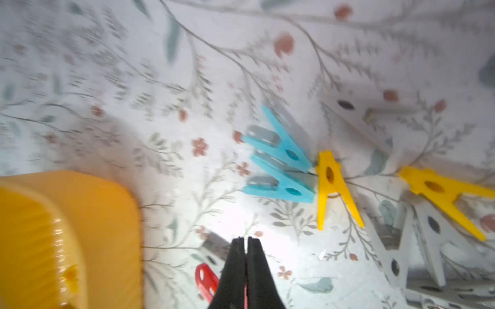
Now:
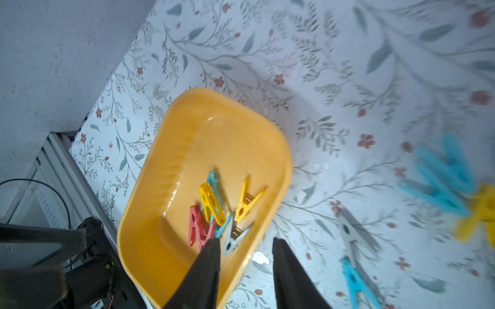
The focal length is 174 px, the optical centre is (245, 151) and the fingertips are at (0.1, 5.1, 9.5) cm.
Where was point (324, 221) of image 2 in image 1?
[199, 253]
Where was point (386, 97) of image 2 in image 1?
[196, 86]
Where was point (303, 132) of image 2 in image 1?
[141, 161]
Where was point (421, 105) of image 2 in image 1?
[232, 81]
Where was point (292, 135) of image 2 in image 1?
[133, 169]
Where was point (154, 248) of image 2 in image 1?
out of view
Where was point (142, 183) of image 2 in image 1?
out of view
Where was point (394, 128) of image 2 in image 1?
[218, 120]
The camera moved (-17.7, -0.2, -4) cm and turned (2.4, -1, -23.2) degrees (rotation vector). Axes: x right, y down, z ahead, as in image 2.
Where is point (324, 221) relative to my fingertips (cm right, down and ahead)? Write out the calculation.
Match in image 1: (199, 253)
Lens distortion: small
With the camera's turn undone = (199, 253) rotated by (-2.4, 1, 23.2) degrees = (163, 236)
Shift in x = 163 - 324 = -161 px
Pixels from centre = 163 - 245 = -82 px
Depth = (focal length * move right - pixels from centre * move ahead) / shift = (174 * (-17.7) - (-82) * (-4)) / (-161) = (-3079.8 - 328) / (-161) = -3407.8 / (-161) = 21.2 cm
Right of the camera ~ 9.7 cm
Down from the camera ~ 7.9 cm
From the fingertips = (right, down, depth) - fingertips = (9.7, 7.9, 21.2) - (0.1, 5.1, 9.5) = (9.6, 2.8, 11.7) cm
Would closing now pinch that exact spot? no
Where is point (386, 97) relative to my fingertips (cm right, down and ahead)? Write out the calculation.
Match in image 1: (196, 86)
Lens distortion: small
With the camera's turn undone = (196, 86) rotated by (-2.4, 1, 23.2) degrees = (227, 81)
Shift in x = 227 - 386 = -159 px
Pixels from centre = 227 - 245 = -18 px
Depth = (focal length * move right - pixels from centre * move ahead) / shift = (174 * (-17.7) - (-18) * (-4)) / (-159) = (-3079.8 - 72) / (-159) = -3151.8 / (-159) = 19.8 cm
Right of the camera ~ 16.1 cm
Down from the camera ~ -5.8 cm
From the fingertips = (right, down, depth) - fingertips = (16.1, -5.8, 19.8) - (0.1, 5.1, 9.5) = (16.0, -10.9, 10.3) cm
Would closing now pinch that exact spot? no
